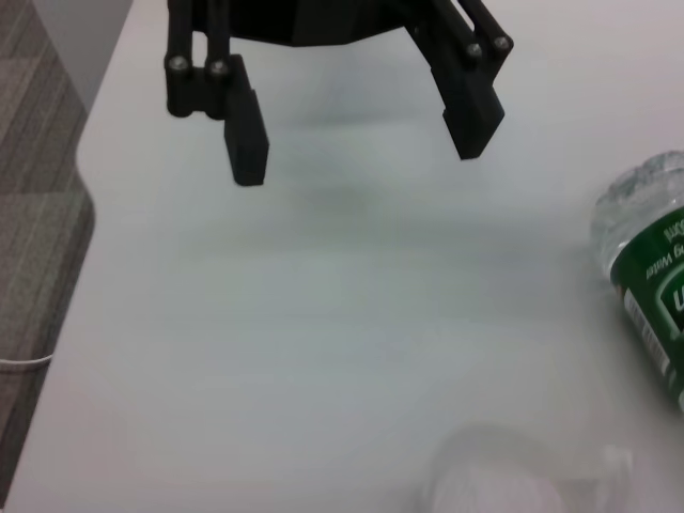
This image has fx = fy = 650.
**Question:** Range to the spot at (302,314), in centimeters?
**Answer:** 27.7

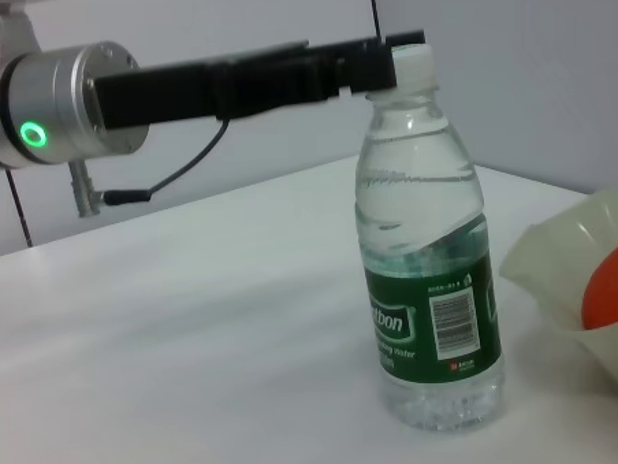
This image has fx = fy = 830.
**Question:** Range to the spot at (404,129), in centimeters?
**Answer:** 35.5

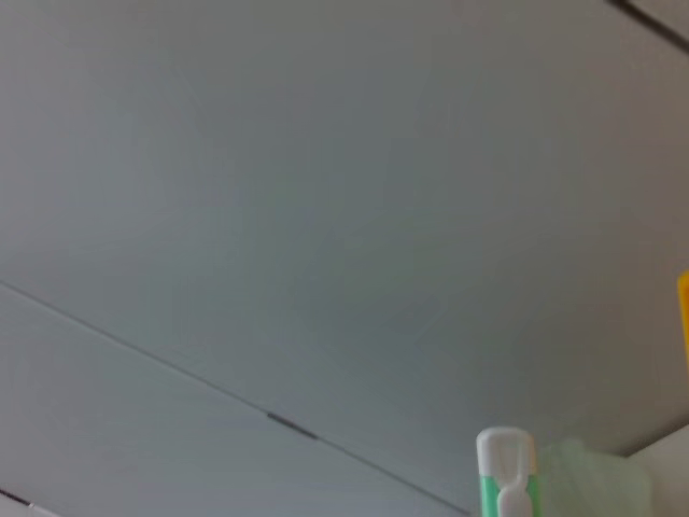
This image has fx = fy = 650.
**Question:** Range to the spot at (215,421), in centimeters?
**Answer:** 55.3

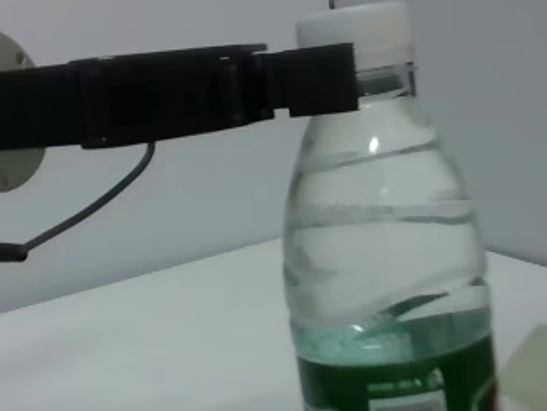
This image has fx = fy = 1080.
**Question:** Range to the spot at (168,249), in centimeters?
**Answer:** 88.2

